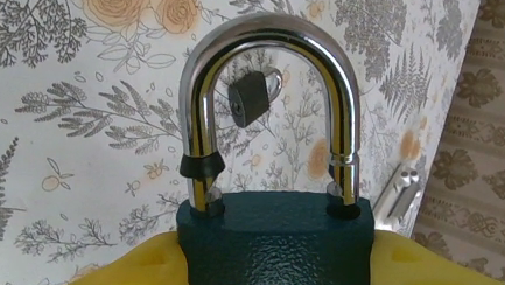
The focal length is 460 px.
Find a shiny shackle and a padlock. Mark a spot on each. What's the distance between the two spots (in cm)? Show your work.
Shiny shackle: pixel (289, 33), depth ≈ 7.9 cm
Padlock: pixel (276, 258), depth ≈ 8.4 cm
Difference in the image plane ≈ 4.1 cm
Depth difference = 8.4 - 7.9 = 0.5 cm
Total distance = sqrt(difference in the image plane^2 + depth difference^2) = sqrt(4.1^2 + 0.5^2) = 4.1 cm
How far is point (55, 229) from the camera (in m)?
0.233
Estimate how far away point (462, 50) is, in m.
0.711
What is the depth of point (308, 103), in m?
0.395
